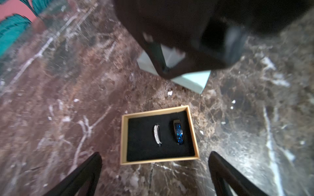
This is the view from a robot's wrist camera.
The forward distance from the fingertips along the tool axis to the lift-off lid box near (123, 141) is 1.0 in.
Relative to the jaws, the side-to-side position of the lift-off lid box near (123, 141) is 1.3 in left.
